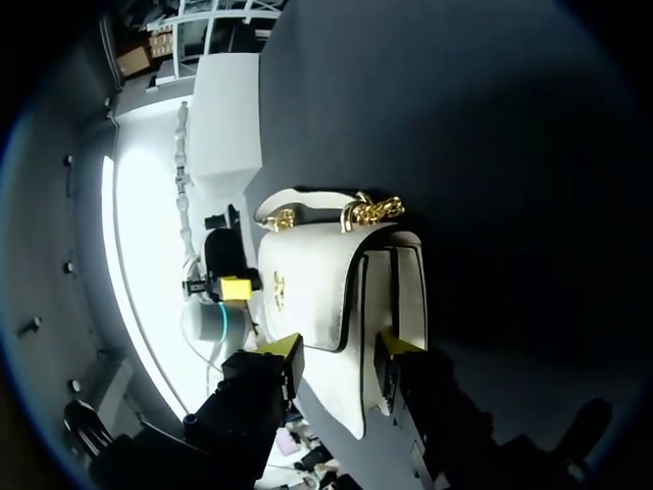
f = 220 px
> Can you tell how far point (237, 103) is from the camera? Reply in plain English.
The depth of point (237, 103) is 32.6 cm.
> Can you tell how far point (381, 230) is from the camera? Reply in plain English.
The depth of point (381, 230) is 10.6 cm.
> Can you tell how far point (235, 91) is from the camera? Reply in plain English.
The depth of point (235, 91) is 31.6 cm.
> Can you tell how far point (161, 301) is from the camera? Reply in plain English.
The depth of point (161, 301) is 178.2 cm.
> Can you tell how far point (421, 106) is from the camera? Reply in plain English.
The depth of point (421, 106) is 9.1 cm.
